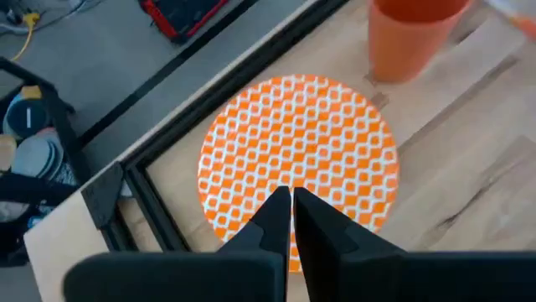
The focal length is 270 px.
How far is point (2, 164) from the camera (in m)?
1.196
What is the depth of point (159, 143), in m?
0.338
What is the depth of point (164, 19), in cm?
131.6
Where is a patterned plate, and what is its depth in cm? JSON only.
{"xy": [298, 134], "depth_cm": 30.7}
